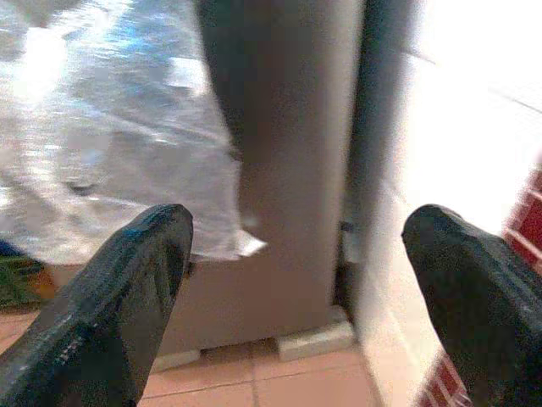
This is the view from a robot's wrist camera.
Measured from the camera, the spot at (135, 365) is 7 cm away.
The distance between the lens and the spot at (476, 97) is 40 cm.
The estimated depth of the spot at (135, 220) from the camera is 8 cm.
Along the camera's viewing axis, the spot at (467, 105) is 41 cm out.
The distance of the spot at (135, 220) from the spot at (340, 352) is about 90 cm.
